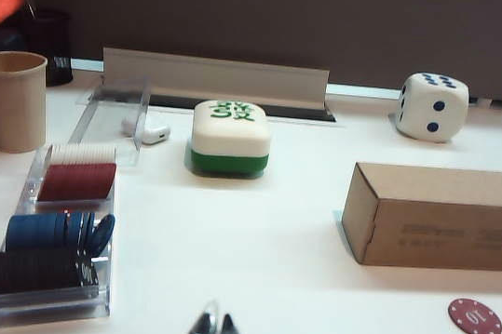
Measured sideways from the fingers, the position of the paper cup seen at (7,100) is 25 centimetres left.
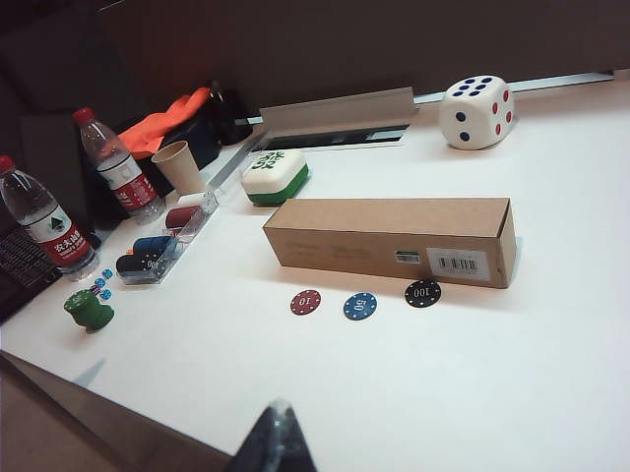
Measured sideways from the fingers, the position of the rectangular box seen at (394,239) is 8 centimetres right.
